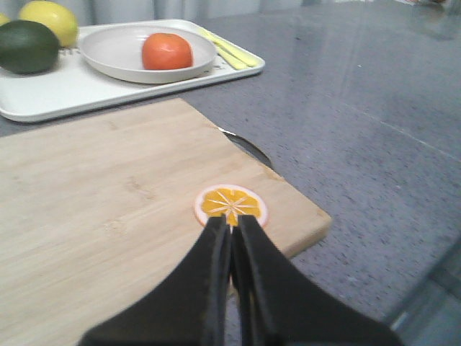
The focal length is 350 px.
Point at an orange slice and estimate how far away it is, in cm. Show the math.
Location: (233, 201)
Endpoints: (194, 203), (266, 206)
Apparent span = √((266 - 194)² + (206 - 203)²) = 72 px
Real span ≈ 5.8 cm
Distance from the camera = focal length × real span / apparent span = 350 × 5.8 / 72 = 28.2 cm
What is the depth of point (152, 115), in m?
0.40
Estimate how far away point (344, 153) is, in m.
0.40
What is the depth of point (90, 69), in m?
0.51
